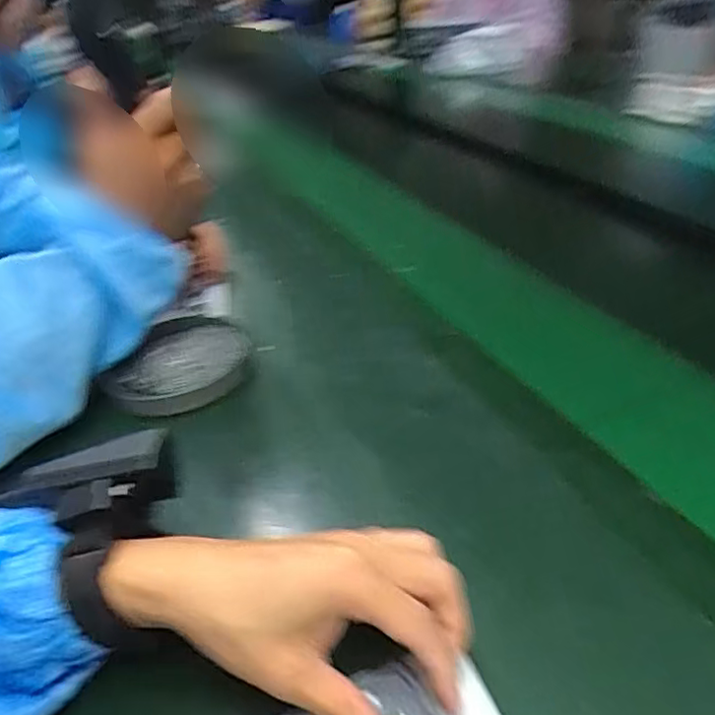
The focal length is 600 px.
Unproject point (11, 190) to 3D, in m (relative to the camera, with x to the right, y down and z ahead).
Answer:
(-0.399, -0.192, 0.687)

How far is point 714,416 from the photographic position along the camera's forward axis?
40.5 centimetres

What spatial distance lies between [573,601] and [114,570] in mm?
220

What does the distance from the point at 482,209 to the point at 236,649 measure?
104.6cm

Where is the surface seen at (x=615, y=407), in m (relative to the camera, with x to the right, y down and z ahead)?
(0.186, 0.036, 0.430)

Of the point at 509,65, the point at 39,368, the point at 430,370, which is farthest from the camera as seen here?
the point at 509,65

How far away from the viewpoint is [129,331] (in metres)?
0.47

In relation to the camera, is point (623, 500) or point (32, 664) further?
point (623, 500)

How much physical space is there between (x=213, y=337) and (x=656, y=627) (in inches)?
15.25

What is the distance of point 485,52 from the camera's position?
1.41 m

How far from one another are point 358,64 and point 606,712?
81.77 inches

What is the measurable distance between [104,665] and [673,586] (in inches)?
10.91

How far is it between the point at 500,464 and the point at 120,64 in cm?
36.3

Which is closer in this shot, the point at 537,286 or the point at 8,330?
the point at 8,330

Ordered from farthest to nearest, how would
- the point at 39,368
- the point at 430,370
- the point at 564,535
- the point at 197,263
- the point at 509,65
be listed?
the point at 509,65, the point at 197,263, the point at 430,370, the point at 39,368, the point at 564,535

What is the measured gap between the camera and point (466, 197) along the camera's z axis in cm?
112.2

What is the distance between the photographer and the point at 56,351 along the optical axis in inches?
15.95

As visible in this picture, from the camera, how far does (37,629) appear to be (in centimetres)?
25.8

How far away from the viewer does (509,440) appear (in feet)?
1.26

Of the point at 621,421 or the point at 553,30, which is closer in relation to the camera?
the point at 621,421

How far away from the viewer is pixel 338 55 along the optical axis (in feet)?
7.02

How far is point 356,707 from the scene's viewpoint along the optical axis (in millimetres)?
238

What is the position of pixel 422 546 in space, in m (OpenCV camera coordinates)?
(0.031, 0.089, 0.282)
